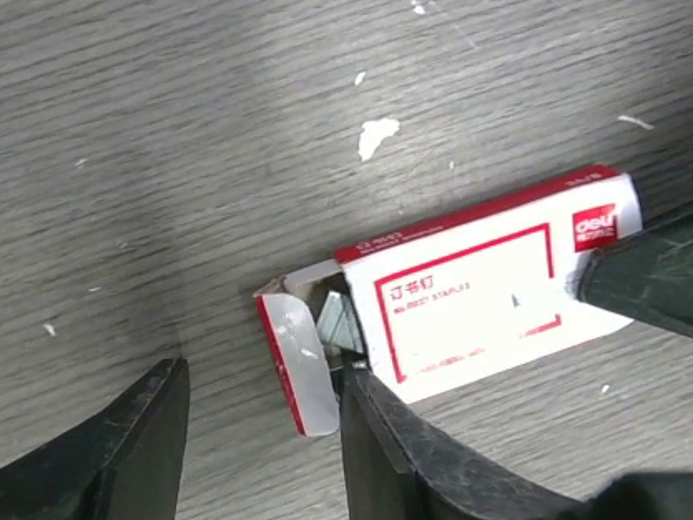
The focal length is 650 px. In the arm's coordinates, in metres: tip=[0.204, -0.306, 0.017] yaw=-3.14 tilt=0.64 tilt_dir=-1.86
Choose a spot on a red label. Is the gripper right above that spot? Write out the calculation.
Red label: at (595, 223)
Where the gripper would land: (255, 367)
Offset right in the image: about 0.075 m
Offset up in the image: about 0.035 m
Image right, in the arm's axes = (cos(yaw), sin(yaw)) = (cos(-3.14), sin(-3.14)) = (-1.000, -0.002)
Image up, in the arm's axes = (-sin(yaw), cos(yaw)) = (0.002, -1.000)
Move = offset right * image right + offset up * image up = 0.075 * (-1.000, -0.002) + 0.035 * (0.002, -1.000) = (-0.075, -0.035) m
Target = tip + move = (0.204, -0.306) + (-0.075, -0.035) = (0.129, -0.341) m
Distance to move = sqrt((-0.075)^2 + (-0.035)^2) = 0.083 m
Lined up (within 0.02 m)? 0.083 >= 0.02, so no
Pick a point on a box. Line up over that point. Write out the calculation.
Box: at (452, 299)
Where the gripper would land: (255, 367)
Offset right in the image: about 0.043 m
Offset up in the image: about 0.018 m
Image right, in the arm's axes = (cos(yaw), sin(yaw)) = (cos(-3.14), sin(-3.14)) = (-1.000, -0.002)
Image up, in the arm's axes = (-sin(yaw), cos(yaw)) = (0.002, -1.000)
Move = offset right * image right + offset up * image up = 0.043 * (-1.000, -0.002) + 0.018 * (0.002, -1.000) = (-0.043, -0.018) m
Target = tip + move = (0.204, -0.306) + (-0.043, -0.018) = (0.161, -0.324) m
Distance to move = sqrt((-0.043)^2 + (-0.018)^2) = 0.047 m
Already lined up (within 0.02 m)? 0.047 >= 0.02, so no
